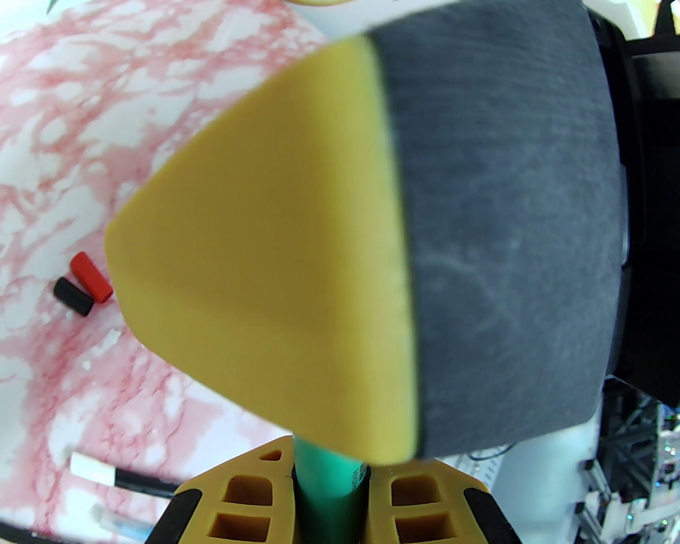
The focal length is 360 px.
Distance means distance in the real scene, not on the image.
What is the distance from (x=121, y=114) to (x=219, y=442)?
0.30 meters

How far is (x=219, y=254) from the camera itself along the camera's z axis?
0.101 feet

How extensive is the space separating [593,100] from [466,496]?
0.242 feet

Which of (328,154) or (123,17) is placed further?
(123,17)

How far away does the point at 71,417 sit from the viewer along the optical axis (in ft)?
0.56

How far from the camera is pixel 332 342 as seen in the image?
27 millimetres

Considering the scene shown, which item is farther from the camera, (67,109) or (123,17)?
(123,17)

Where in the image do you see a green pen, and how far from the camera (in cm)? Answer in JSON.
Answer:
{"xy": [329, 481], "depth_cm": 5.8}

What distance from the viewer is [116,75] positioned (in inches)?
10.76

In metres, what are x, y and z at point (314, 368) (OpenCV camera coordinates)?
(-0.001, 0.008, 0.029)

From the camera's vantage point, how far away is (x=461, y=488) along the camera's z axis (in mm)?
63

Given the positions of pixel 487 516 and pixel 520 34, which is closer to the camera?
pixel 520 34

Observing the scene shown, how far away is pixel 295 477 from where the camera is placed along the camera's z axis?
6.8 cm

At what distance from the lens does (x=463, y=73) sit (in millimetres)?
22

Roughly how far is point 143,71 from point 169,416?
33.5 centimetres

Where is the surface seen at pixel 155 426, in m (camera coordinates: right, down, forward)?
(-0.118, 0.103, 0.205)

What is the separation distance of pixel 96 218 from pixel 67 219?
0.03 meters

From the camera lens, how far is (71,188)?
0.22m
